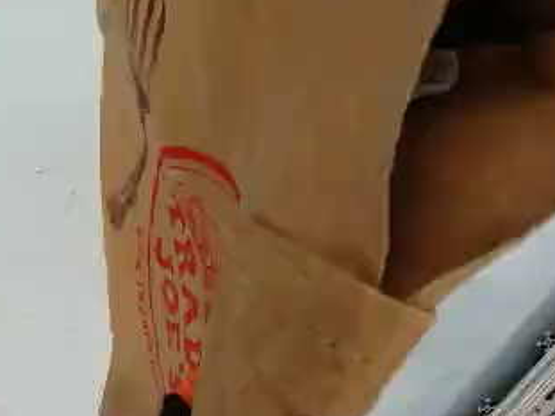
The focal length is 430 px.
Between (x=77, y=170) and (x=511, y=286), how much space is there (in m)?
0.48

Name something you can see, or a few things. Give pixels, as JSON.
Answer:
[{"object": "bag", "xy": [261, 65]}]

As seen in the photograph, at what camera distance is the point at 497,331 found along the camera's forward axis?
1.691 feet

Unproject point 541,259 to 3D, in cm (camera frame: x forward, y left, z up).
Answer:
(50.7, -29.0, -6.1)

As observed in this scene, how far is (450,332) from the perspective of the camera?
506mm

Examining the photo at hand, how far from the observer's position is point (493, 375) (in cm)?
52.9

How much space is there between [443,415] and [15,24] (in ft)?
2.04

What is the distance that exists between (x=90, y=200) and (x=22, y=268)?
0.334 ft

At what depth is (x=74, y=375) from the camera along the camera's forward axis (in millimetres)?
431

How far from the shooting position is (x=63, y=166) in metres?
0.40

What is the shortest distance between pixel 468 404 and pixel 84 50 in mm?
580

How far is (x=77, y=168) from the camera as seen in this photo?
39.9 cm

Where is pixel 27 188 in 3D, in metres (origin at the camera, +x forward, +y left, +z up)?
(0.392, 0.236, 0.020)

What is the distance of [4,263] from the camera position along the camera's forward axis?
39.9 cm

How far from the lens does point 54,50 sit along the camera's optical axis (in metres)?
0.38
